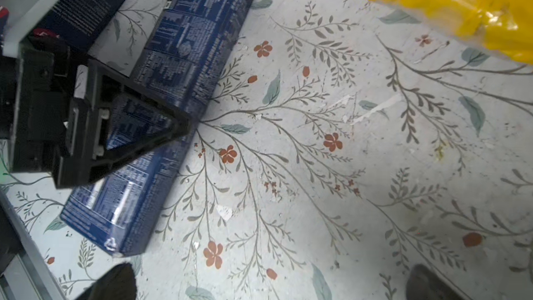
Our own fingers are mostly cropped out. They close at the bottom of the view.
Operator: Estimate the left/right move needed to align the gripper with the wider blue Barilla box at [112, 209].
Robot: Roughly 5.1 inches to the left.
Operator: I need the approach-axis distance from the fingertips to the wider blue Barilla box at [112, 209].
Robot: 4.2 inches ahead.
